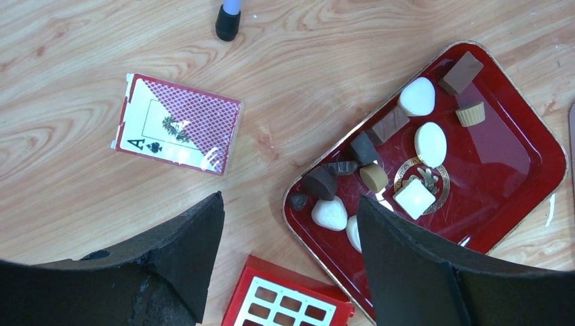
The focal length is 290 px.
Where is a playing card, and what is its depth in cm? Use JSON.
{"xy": [178, 119], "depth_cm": 23.9}
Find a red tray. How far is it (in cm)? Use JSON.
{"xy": [502, 171], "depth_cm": 28.4}
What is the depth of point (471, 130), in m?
0.280
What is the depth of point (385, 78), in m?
0.275
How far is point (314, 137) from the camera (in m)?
0.270
